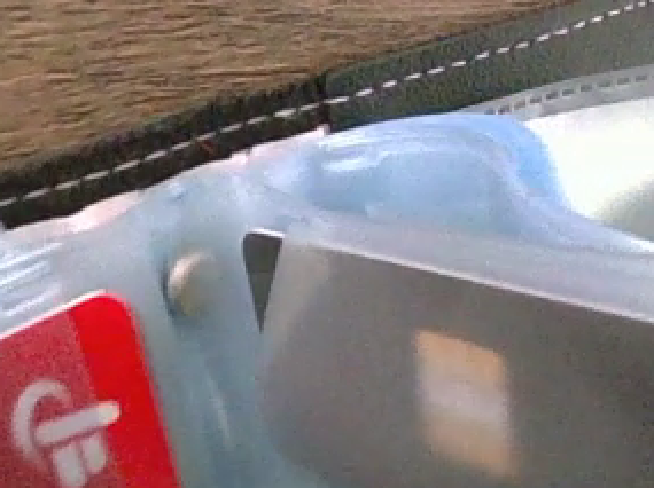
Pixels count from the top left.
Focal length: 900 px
* **point x=232, y=296-to-point x=556, y=21 depth gap:** 2.4 centimeters
* **point x=184, y=140 depth:** 8.8 centimeters
* **farthest of point x=388, y=1 and point x=379, y=386:** Point x=388, y=1
